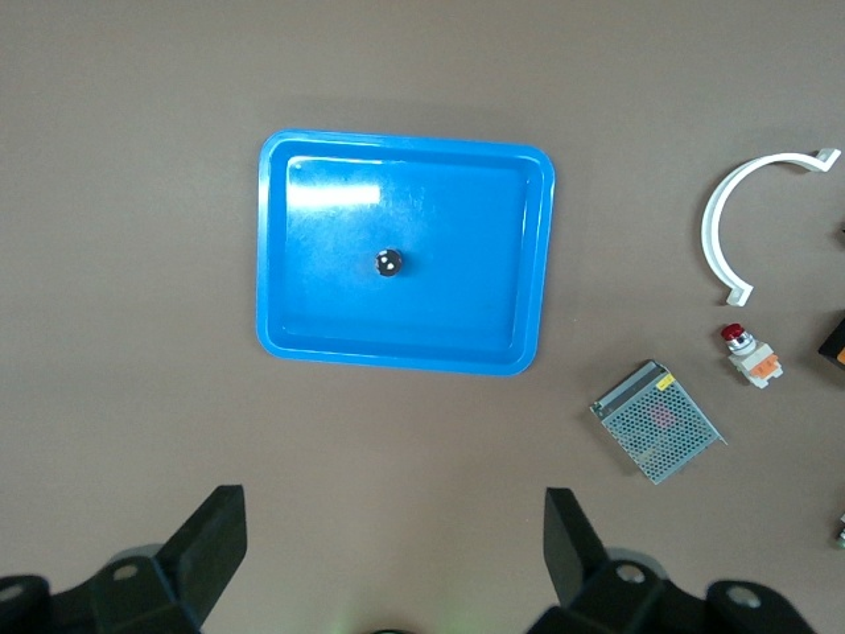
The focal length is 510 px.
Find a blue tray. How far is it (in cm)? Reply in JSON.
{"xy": [456, 210], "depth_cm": 60.7}
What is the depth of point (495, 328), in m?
0.631
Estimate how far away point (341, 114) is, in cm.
59.2
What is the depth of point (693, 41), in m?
0.570
